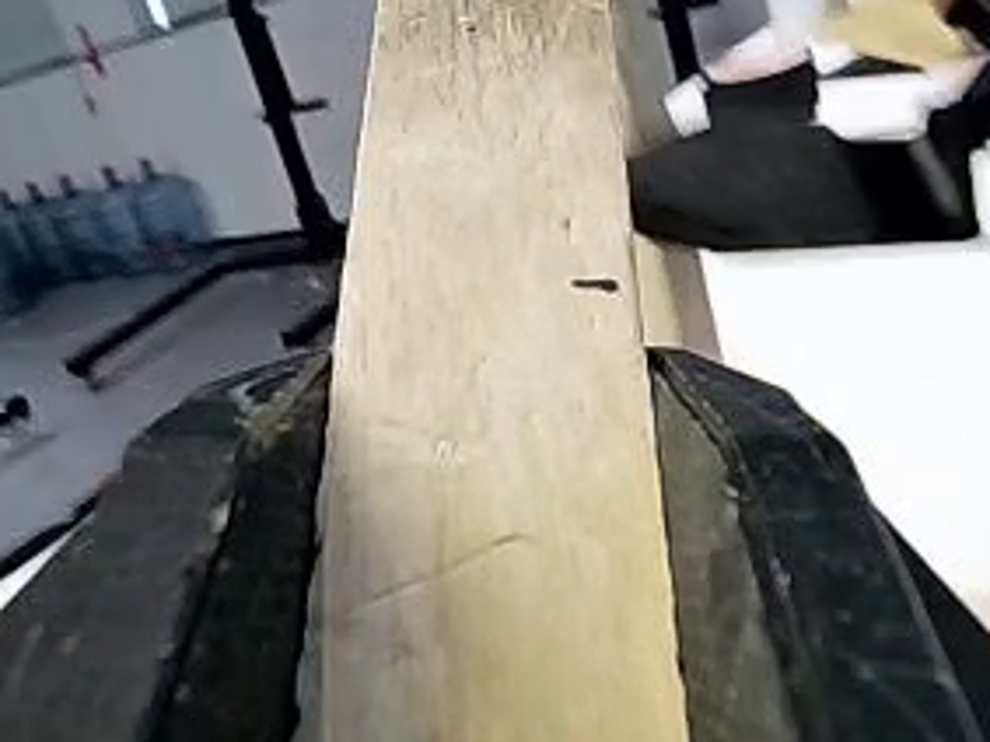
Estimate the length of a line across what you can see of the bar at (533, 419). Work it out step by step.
Actual size: about 2.8 cm
Endpoints: (329, 423), (650, 418)
Apparent size = sqrt((650 - 329)^2 + (423 - 418)^2) = 321 px
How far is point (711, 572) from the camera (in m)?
0.07
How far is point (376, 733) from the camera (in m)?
0.08
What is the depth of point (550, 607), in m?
0.08
